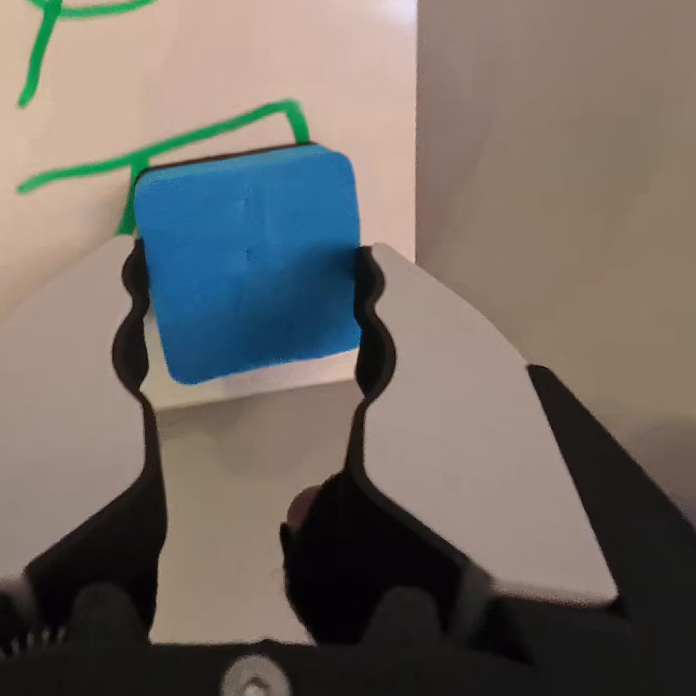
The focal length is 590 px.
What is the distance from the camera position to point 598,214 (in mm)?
185

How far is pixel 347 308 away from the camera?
0.143 metres

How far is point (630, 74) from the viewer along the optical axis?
0.170 meters

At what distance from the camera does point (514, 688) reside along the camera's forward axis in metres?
0.057

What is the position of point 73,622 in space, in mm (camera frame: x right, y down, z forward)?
(-28, 26, 57)

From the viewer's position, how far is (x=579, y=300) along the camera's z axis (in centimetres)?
19.5

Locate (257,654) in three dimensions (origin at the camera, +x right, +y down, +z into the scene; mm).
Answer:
(-9, 27, 55)

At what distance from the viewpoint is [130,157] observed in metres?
0.132

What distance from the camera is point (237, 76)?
0.439 feet

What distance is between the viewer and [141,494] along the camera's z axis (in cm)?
7.0

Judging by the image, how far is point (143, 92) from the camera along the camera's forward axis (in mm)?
128
